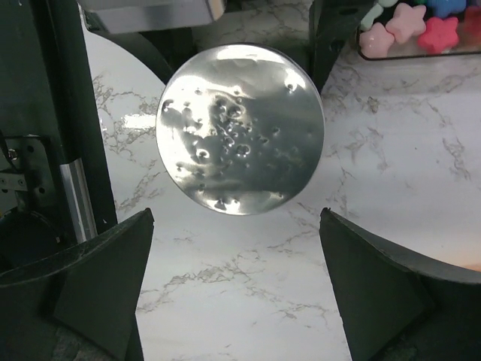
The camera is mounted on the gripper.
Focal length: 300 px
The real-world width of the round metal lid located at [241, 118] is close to 8.1 cm.
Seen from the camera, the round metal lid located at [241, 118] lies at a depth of 14.0 cm.
